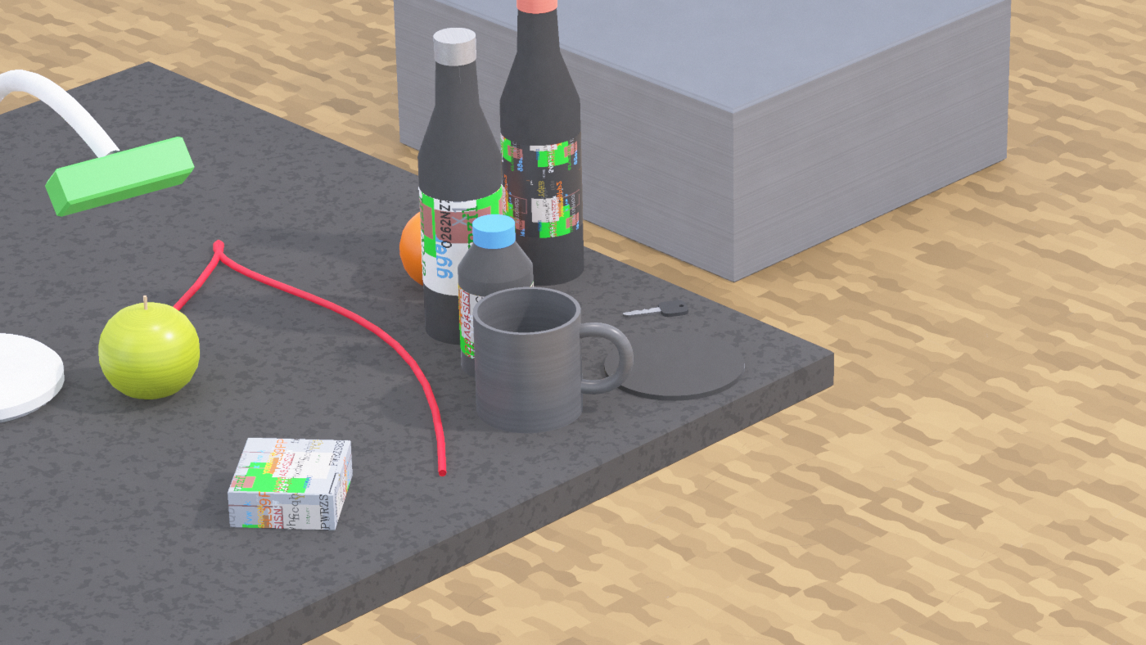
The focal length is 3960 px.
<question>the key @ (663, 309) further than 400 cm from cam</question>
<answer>no</answer>
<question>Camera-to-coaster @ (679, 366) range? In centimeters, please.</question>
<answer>284 cm</answer>
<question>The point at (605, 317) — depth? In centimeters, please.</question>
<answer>292 cm</answer>
